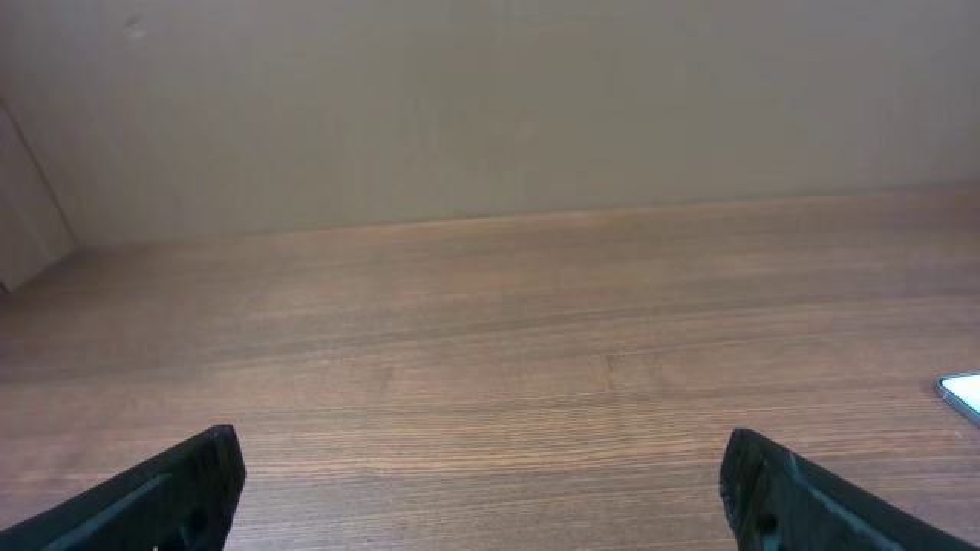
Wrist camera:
What is the forward (approach-axis) distance from the jaw tips to the phone (meters)? Round it.
0.18 m
Left or right: where is the phone relative to the jaws?
right
